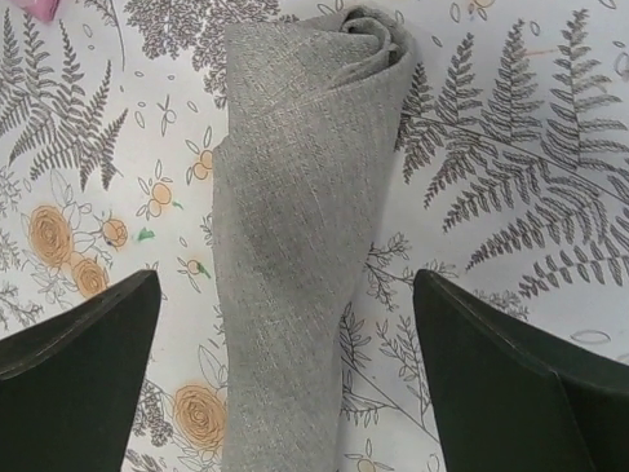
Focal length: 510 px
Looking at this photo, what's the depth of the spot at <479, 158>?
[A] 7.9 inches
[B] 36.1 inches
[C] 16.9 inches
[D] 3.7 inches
[A]
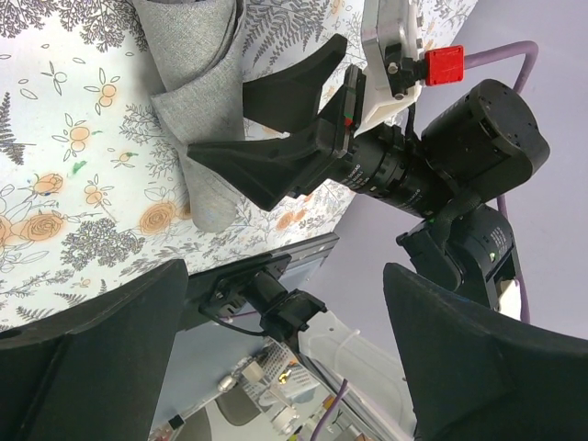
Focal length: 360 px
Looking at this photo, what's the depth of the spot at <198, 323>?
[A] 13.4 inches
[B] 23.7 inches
[B]
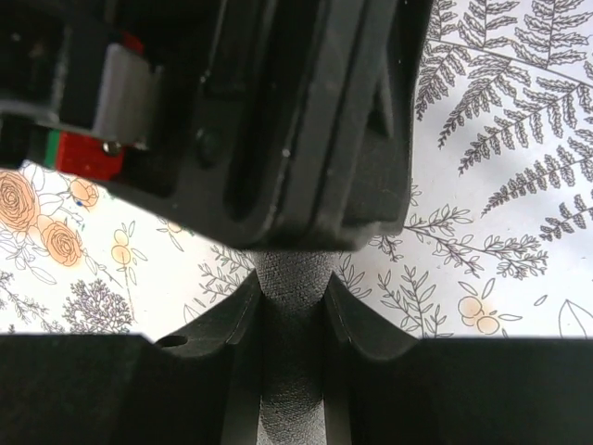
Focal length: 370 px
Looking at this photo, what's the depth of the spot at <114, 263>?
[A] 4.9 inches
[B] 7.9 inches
[B]
